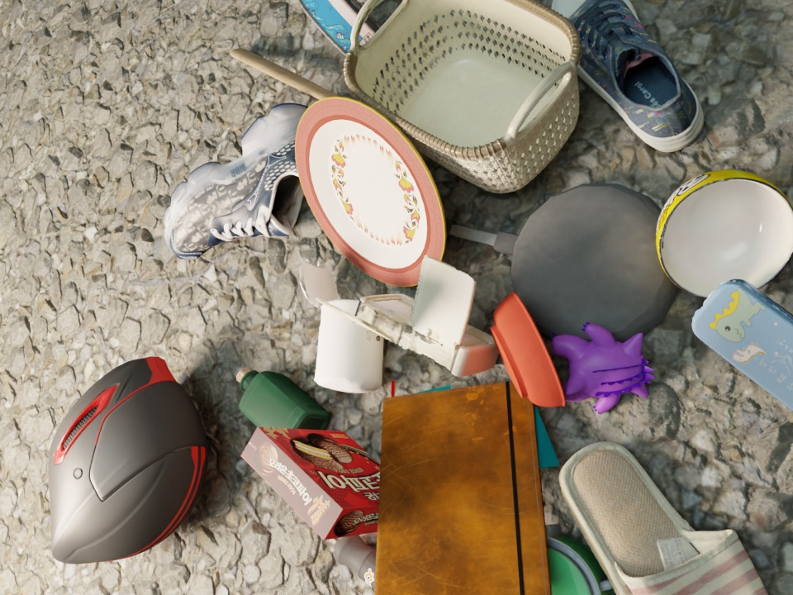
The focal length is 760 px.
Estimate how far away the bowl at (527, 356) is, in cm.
73.9
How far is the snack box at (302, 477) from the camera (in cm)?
80.6
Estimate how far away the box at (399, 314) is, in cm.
77.5
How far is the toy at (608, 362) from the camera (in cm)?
72.7
